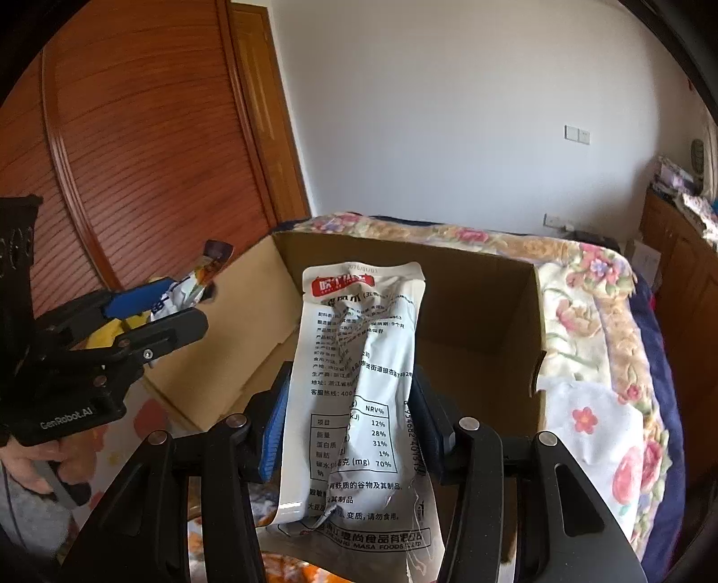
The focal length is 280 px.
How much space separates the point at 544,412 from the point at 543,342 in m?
0.05

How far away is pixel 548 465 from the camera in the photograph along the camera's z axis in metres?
0.05

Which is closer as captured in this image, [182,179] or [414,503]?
[414,503]

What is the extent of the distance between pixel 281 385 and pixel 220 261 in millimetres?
87

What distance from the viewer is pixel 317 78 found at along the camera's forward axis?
4.753 feet

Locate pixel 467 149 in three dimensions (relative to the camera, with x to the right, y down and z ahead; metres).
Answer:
(0.700, -0.894, 1.395)

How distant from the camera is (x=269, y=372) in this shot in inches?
12.35

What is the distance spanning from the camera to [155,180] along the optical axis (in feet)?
2.00

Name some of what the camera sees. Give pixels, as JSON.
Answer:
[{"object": "slatted wooden door", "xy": [134, 134]}]

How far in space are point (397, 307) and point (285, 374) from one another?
2.27 inches

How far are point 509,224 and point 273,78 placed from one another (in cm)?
190.2

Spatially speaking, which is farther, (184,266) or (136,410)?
(184,266)

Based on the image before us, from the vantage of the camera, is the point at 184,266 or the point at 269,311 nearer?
the point at 269,311

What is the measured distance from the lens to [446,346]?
0.30 meters

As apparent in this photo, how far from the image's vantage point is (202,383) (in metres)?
0.25

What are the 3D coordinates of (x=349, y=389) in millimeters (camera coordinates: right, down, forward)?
(-1, 35, 103)

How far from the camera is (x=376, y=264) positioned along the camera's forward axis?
0.927ft

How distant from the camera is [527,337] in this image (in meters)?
0.17
